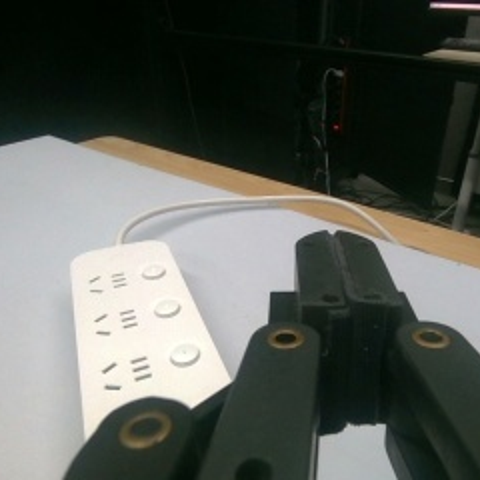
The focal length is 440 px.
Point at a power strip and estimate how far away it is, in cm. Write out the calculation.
Pixel: (147, 347)
Edges: (79, 347), (198, 313)
Size in the image = sqrt((198 - 79)^2 + (347 - 313)^2) = 124 px
True size: about 6.6 cm
Distance = focal length * true size / size in the image = 440 * 6.6 / 124 = 23.4 cm
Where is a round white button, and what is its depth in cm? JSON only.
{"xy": [187, 353], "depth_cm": 22.8}
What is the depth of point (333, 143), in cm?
213.5
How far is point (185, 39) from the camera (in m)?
1.367
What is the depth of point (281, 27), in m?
1.526
